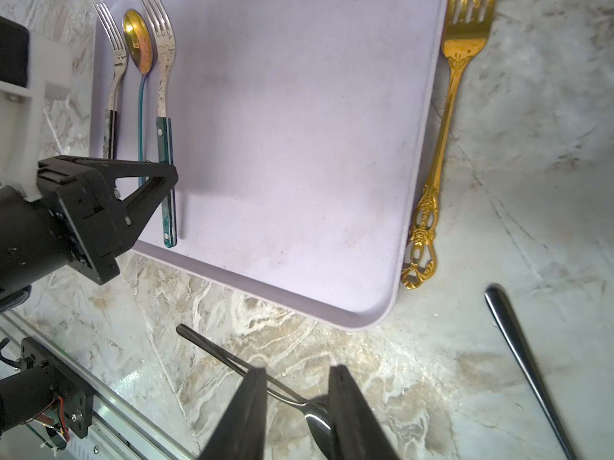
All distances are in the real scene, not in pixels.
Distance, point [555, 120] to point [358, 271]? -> 0.141 metres
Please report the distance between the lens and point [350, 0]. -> 0.199 metres
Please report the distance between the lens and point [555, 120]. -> 0.157 metres
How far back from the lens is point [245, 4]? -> 0.237 metres
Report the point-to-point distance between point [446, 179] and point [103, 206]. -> 0.223 metres
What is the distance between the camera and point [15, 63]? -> 0.138 metres
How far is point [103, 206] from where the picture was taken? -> 0.176 metres
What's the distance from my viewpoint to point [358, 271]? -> 0.208 metres
